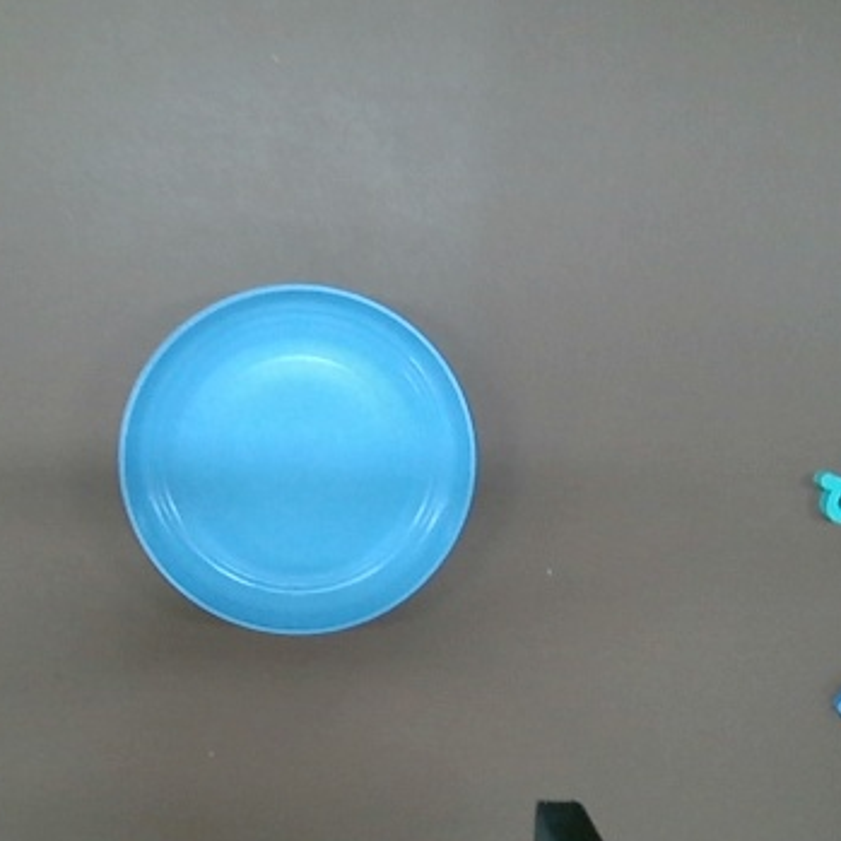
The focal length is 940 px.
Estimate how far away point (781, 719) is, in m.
0.59
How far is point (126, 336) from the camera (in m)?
0.53
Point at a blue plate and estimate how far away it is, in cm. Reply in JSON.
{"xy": [297, 459], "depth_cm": 53.8}
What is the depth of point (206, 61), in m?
0.50
